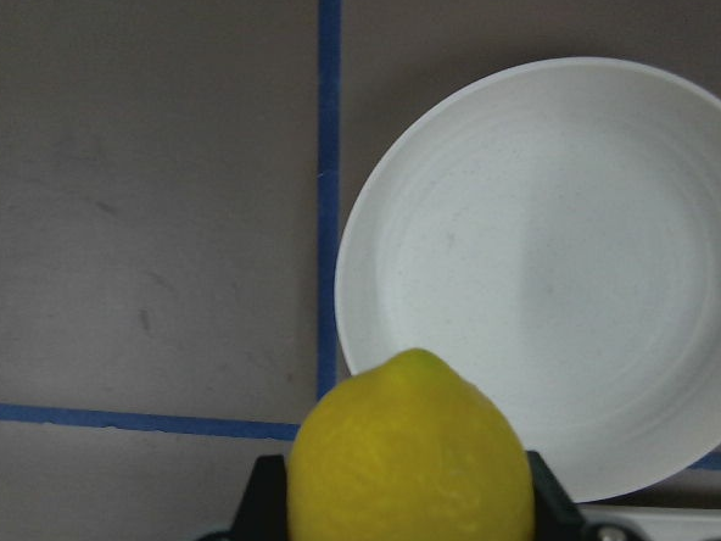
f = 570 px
Q1. Where along the depth axis is pixel x=698, y=132, counting from the camera? Report lengths in cm. Leave out the unit.
A1. 23.7

Q2. Give me the range from the camera to pixel x=456, y=500. Report lengths in cm. Leave out the unit.
A2. 11.3

Q3. distance camera pixel x=157, y=516
Report lengths in cm. Leave out the unit.
A3. 31.4

Q4. What distance separates pixel x=475, y=166 from the camera? Report lengths in cm. Leave out the unit.
A4. 25.5

Q5. I'm checking: pixel x=96, y=267 further than 48 cm from the camera? (yes/no)
A5. No.

Q6. I'm checking: pixel x=253, y=176 further than 40 cm from the camera? (yes/no)
A6. No.

Q7. What's the camera's distance to pixel x=76, y=267? Report lengths in cm. Leave out the unit.
A7. 28.3

